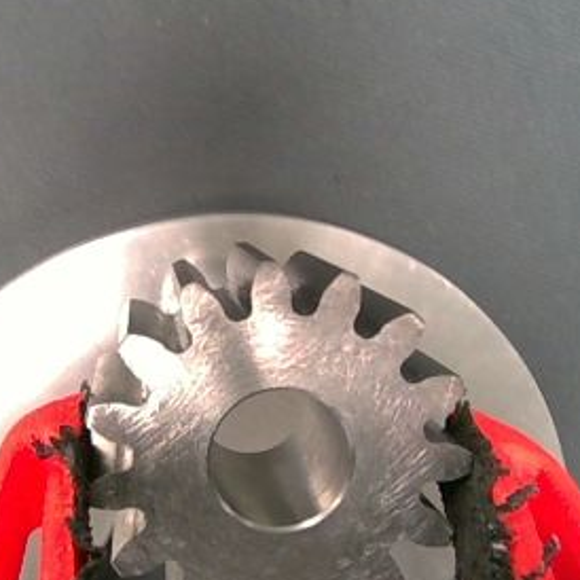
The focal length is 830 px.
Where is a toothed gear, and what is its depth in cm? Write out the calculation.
Position in the image: (197, 354)
Endpoints: (110, 453), (440, 435)
Apparent size = sqrt((440 - 110)^2 + (453 - 435)^2) = 330 px
True size: about 3.5 cm
Depth = focal length * true size / apparent size = 830 * 3.5 / 330 = 8.8 cm
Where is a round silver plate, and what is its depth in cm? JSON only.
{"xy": [28, 348], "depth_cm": 14.5}
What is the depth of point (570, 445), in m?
0.172
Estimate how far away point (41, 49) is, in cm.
14.4
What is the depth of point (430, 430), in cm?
8.8
